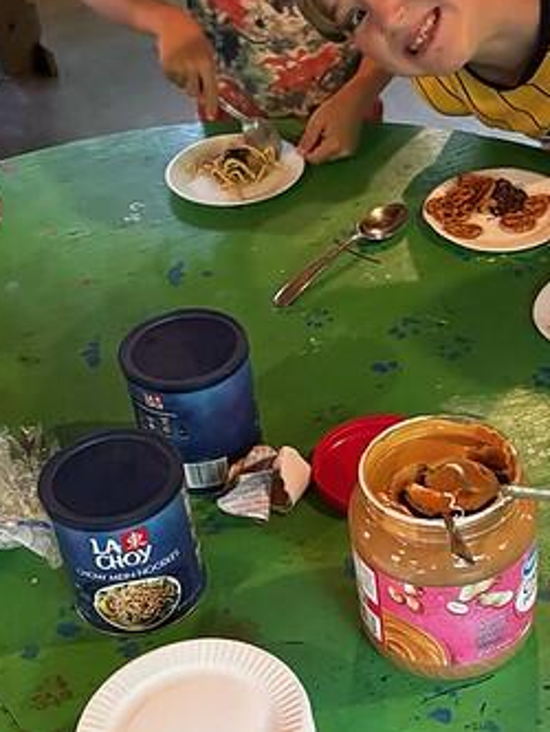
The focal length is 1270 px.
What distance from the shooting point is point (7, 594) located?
107 cm

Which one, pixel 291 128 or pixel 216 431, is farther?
pixel 291 128

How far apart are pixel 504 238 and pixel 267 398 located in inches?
13.7

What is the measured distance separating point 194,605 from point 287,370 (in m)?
0.31

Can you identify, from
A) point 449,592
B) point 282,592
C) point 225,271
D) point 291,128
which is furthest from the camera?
point 291,128

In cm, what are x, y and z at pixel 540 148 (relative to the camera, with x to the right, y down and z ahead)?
(33, -27, 158)

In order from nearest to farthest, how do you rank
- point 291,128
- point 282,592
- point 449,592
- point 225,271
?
1. point 449,592
2. point 282,592
3. point 225,271
4. point 291,128

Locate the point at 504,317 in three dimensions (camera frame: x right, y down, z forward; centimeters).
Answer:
(23, -5, 129)

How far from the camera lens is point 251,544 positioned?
42.9 inches

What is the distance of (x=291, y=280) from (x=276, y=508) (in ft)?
1.16

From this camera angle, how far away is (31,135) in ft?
11.8

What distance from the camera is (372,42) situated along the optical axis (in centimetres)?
155

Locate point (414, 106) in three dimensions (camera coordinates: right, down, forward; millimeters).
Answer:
(373, -683, 3432)

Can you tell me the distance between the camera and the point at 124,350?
3.57 ft

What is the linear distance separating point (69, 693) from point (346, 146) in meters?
0.85

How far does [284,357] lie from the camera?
4.22 ft

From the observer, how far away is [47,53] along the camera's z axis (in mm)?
3841

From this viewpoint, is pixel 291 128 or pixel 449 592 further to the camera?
pixel 291 128

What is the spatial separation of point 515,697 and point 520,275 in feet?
1.82

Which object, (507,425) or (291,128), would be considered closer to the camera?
(507,425)

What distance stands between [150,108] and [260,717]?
2.92m

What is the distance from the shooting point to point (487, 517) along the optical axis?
0.85 metres

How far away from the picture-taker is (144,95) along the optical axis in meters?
3.70
